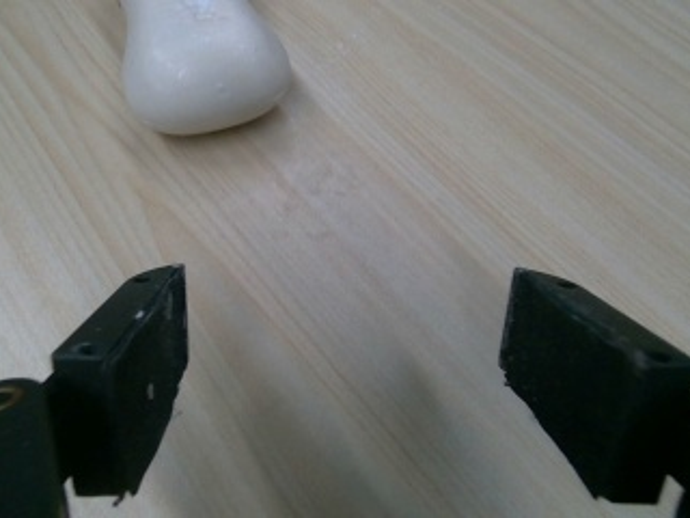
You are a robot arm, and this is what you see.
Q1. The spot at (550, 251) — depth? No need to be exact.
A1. ~15 cm

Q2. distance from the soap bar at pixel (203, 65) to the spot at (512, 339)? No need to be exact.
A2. ~11 cm

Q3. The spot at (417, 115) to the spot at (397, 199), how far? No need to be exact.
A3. ~4 cm

